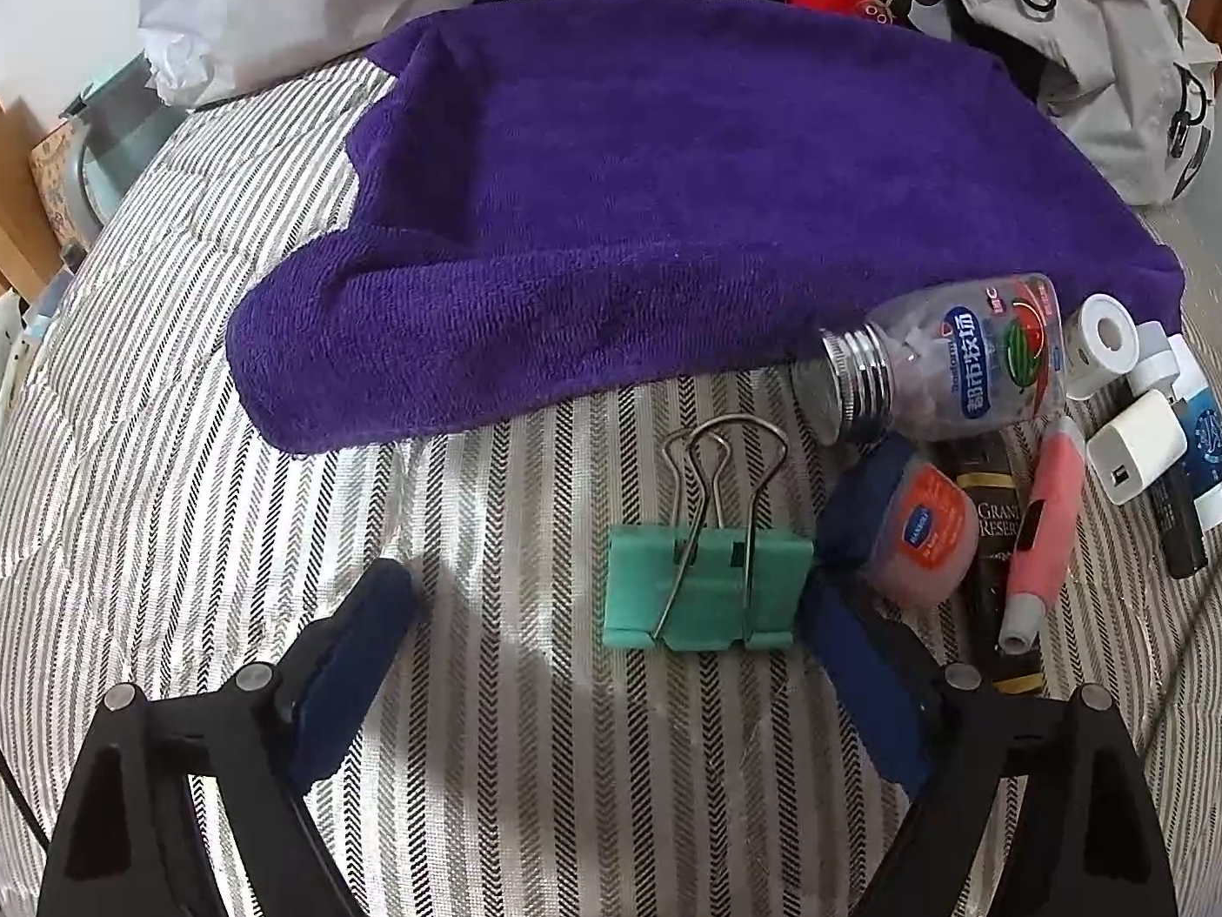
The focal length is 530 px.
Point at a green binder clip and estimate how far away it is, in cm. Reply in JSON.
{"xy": [701, 586], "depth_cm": 10.1}
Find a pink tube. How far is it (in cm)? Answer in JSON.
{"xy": [1049, 524], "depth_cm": 9.9}
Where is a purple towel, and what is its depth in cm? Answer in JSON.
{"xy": [604, 190], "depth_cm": 17.0}
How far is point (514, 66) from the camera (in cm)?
21.3
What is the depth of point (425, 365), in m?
0.114
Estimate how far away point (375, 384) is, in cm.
11.3
